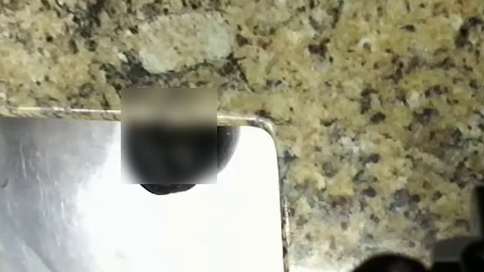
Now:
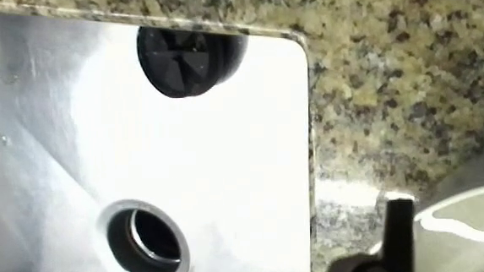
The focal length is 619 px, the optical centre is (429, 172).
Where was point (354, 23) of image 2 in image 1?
[324, 105]
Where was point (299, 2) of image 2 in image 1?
[264, 86]
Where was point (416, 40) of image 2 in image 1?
[392, 120]
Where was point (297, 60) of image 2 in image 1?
[266, 149]
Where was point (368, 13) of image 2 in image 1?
[338, 94]
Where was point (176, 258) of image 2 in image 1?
out of view
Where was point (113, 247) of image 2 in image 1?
out of view
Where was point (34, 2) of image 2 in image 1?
out of view
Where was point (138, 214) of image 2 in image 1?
out of view
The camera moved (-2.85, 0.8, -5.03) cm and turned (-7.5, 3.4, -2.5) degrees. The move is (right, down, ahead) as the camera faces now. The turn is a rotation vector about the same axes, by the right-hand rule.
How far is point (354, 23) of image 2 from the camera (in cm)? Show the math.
Match in image 1: (324, 105)
Lens distortion: small
With the camera's turn undone = (324, 105) rotated by (7.5, -3.4, 2.5) degrees = (288, 14)
Parallax in x = 288 - 354 = -66 px
Pixels from centre = 288 - 429 = -141 px
Depth = (focal length · move right - pixels from centre · move ahead) / parallax = (619 · (-2.85) - (-141) · (-5.03)) / (-66) = (-1764.15 - 709.23) / (-66) = -2473.38 / (-66) = 37.5 cm
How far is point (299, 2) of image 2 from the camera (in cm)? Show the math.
Match in image 1: (264, 86)
Lens distortion: small
With the camera's turn undone = (264, 86) rotated by (7.5, -3.4, 2.5) degrees = (225, -9)
Parallax in x = 225 - 299 = -74 px
Pixels from centre = 225 - 429 = -204 px
Depth = (focal length · move right - pixels from centre · move ahead) / parallax = (619 · (-2.85) - (-204) · (-5.03)) / (-74) = (-1764.15 - 1026.12) / (-74) = -2790.27 / (-74) = 37.7 cm
